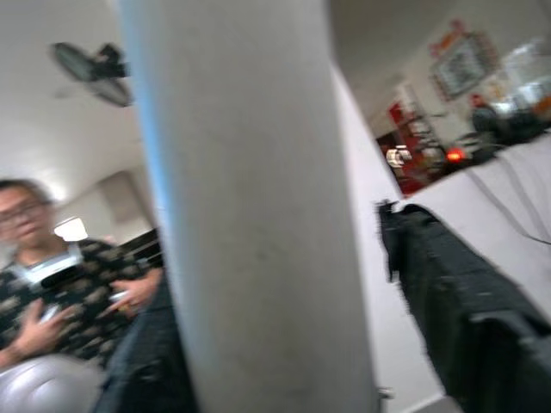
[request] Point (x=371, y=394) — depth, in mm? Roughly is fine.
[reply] 64 mm
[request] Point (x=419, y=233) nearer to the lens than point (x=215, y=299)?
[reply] no
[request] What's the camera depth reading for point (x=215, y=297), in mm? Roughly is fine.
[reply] 55 mm
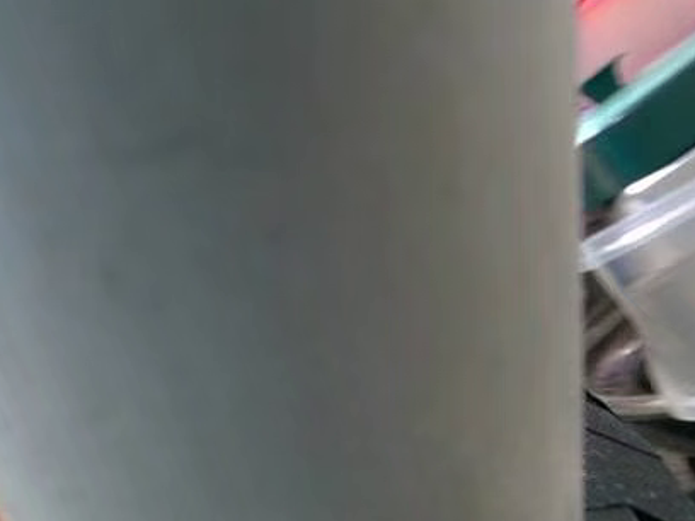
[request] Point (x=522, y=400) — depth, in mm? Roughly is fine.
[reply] 55 mm
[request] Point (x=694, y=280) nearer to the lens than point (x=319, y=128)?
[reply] no
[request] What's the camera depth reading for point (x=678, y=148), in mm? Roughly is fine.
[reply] 460 mm
